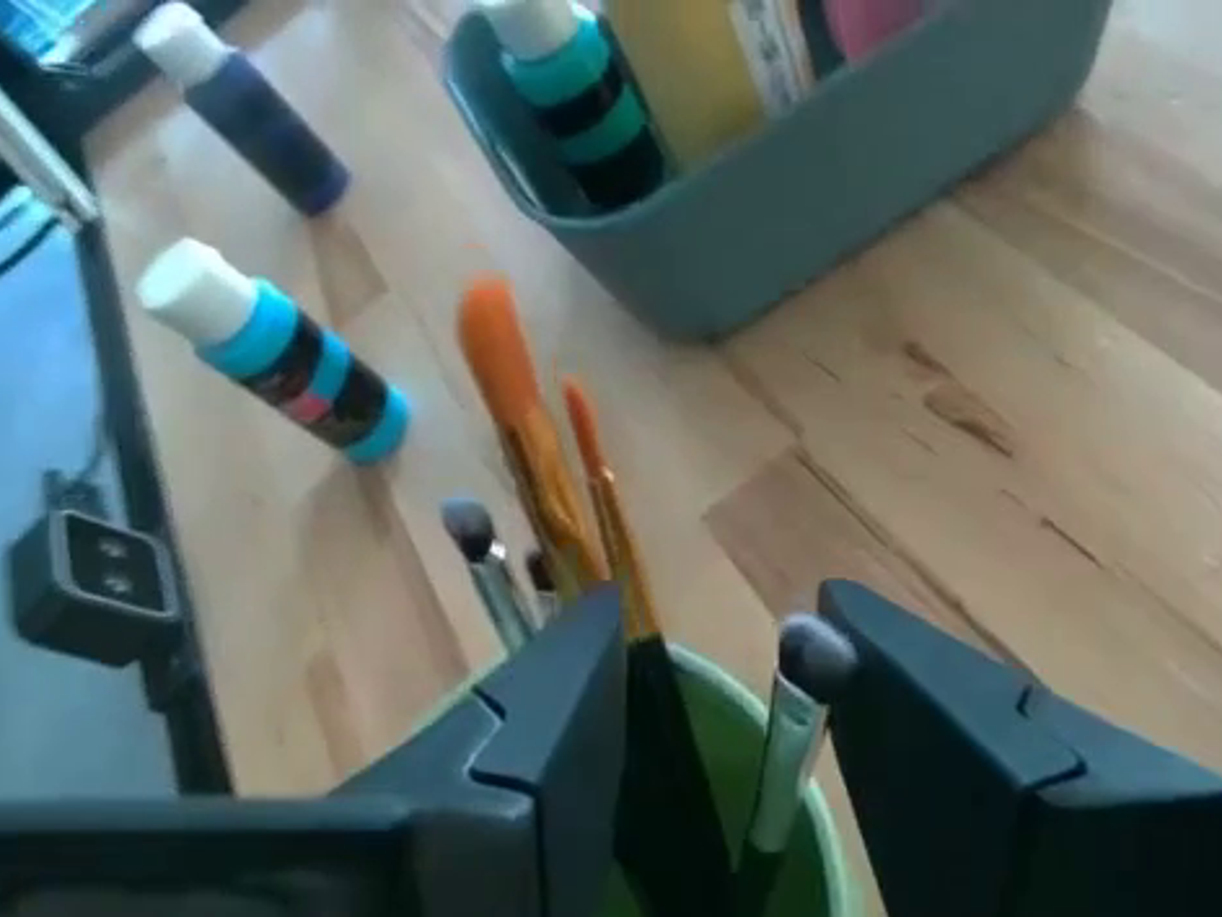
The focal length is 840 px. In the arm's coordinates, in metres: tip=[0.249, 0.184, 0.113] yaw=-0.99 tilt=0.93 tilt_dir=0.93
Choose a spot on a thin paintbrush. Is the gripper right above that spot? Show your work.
Thin paintbrush: at (671, 840)
Where the gripper would land: (909, 757)
Gap right in the picture ~ -0.019 m
Gap up in the picture ~ -0.026 m
Picture right, in the arm's axes = (cos(yaw), sin(yaw)) = (cos(-0.99), sin(-0.99)) = (0.549, -0.836)
Picture up, in the arm's axes = (-sin(yaw), cos(yaw)) = (0.836, 0.549)
Move = gap right * picture right + gap up * picture up = -0.019 * (0.549, -0.836) + (-0.026) * (0.836, 0.549) = (-0.032, 0.002) m
Goal = tip + move = (0.249, 0.184) + (-0.032, 0.002) = (0.217, 0.186) m
Distance to move = sqrt((-0.032)**2 + 0.002**2) = 0.032 m
Lined up (within 0.02 m)? 0.032 >= 0.02, so no
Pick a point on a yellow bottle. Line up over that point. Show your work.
Yellow bottle: at (723, 102)
Where the gripper would land: (909, 757)
Gap right in the picture ~ -0.016 m
Gap up in the picture ~ 0.162 m
Picture right, in the arm's axes = (cos(yaw), sin(yaw)) = (cos(-0.99), sin(-0.99)) = (0.549, -0.836)
Picture up, in the arm's axes = (-sin(yaw), cos(yaw)) = (0.836, 0.549)
Move = gap right * picture right + gap up * picture up = -0.016 * (0.549, -0.836) + 0.162 * (0.836, 0.549) = (0.127, 0.102) m
Goal = tip + move = (0.249, 0.184) + (0.127, 0.102) = (0.376, 0.286) m
Distance to move = sqrt(0.127**2 + 0.102**2) = 0.163 m
Lined up to begin with (within 0.02 m)? 0.163 >= 0.02, so no
